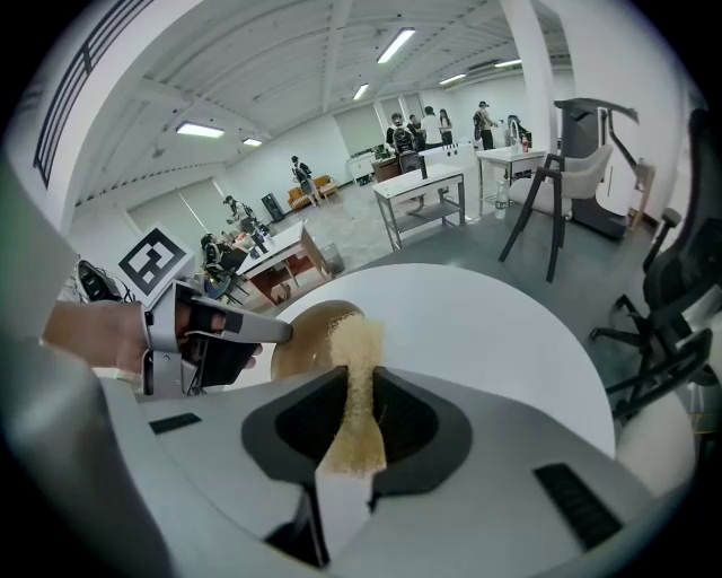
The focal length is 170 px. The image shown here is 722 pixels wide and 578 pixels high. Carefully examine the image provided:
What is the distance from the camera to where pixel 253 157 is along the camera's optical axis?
13.766 feet

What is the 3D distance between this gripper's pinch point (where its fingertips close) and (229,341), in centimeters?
13.6

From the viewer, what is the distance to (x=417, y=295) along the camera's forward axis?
0.222 m

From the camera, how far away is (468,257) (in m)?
1.089

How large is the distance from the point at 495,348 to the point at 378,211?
3.189m

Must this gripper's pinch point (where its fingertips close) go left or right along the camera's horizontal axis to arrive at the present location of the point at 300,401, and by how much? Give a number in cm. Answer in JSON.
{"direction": "left", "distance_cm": 2.1}

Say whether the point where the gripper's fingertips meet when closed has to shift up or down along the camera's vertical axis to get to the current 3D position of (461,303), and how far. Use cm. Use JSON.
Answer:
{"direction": "up", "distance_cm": 3.1}

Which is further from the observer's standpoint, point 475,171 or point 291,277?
point 475,171

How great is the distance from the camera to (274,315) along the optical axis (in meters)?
1.406

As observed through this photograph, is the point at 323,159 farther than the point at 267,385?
Yes

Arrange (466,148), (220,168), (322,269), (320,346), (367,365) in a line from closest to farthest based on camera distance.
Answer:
(367,365), (320,346), (322,269), (466,148), (220,168)

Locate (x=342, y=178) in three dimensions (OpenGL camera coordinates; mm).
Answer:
(-728, 3777, -5459)

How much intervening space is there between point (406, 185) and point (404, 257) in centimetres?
56.3

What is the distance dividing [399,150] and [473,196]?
139.7 centimetres

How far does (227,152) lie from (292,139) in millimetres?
2060

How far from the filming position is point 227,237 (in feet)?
12.063

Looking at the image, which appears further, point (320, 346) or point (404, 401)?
point (320, 346)

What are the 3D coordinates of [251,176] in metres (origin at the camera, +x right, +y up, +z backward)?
(-3.755, 3.646, -4.539)

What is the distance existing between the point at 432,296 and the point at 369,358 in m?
0.142

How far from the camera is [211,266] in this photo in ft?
8.679

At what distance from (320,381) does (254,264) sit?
1398mm

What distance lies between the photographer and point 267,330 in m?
0.159

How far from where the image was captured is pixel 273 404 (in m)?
0.061

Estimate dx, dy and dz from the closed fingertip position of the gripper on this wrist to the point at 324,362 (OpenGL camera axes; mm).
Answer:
(-38, -39, -81)

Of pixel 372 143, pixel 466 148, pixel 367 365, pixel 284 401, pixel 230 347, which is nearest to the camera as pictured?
pixel 284 401

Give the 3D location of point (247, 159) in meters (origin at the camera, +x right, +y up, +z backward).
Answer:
(-3.760, 4.097, -4.172)

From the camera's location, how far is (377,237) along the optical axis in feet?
7.639
